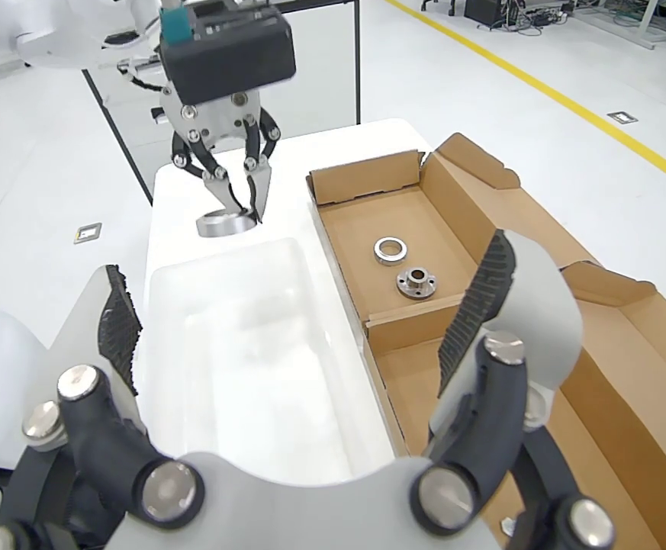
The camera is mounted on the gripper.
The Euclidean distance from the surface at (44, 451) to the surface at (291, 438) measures 14.9 in.
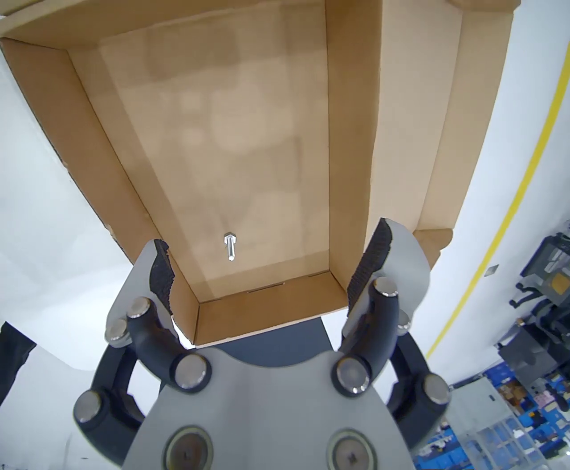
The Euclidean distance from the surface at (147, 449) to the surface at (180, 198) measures 8.3 in.
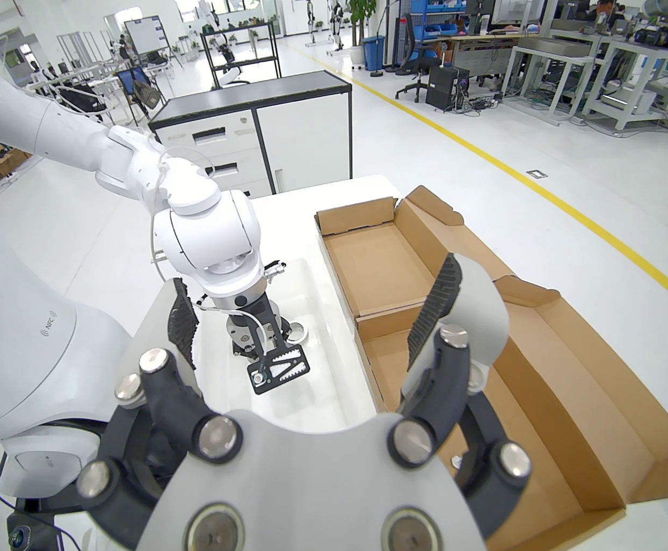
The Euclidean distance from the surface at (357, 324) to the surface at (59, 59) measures 285.7 in.
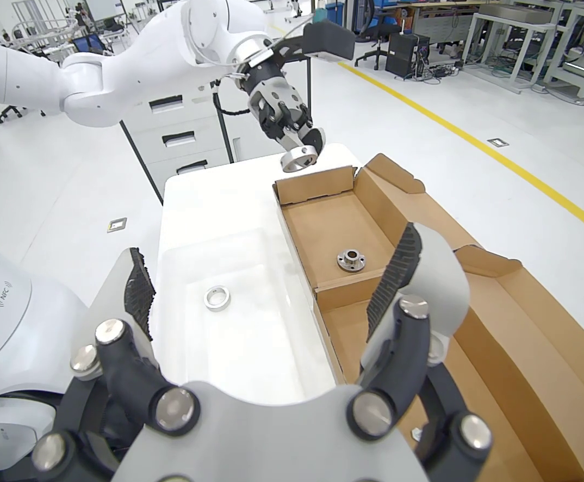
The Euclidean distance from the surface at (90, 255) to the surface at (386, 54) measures 151.1 in.
